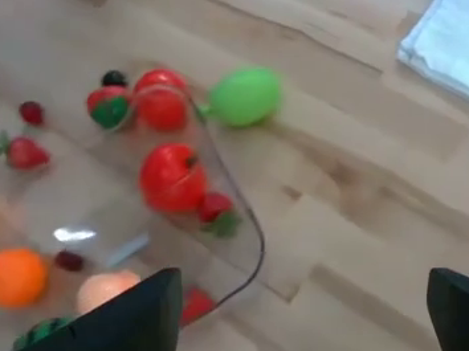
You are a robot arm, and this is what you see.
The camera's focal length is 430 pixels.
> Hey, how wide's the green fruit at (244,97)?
About 66 millimeters
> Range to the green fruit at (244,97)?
About 379 millimeters
